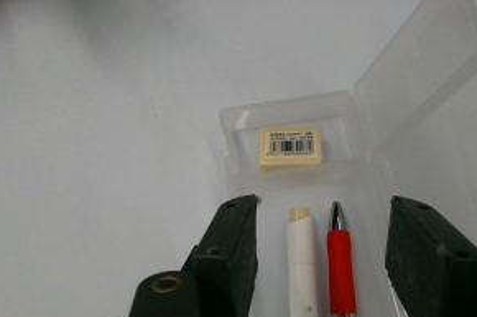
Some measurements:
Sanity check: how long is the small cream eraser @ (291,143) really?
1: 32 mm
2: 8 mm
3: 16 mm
1: 32 mm
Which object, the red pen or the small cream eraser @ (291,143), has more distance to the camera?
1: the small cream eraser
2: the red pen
1: the small cream eraser
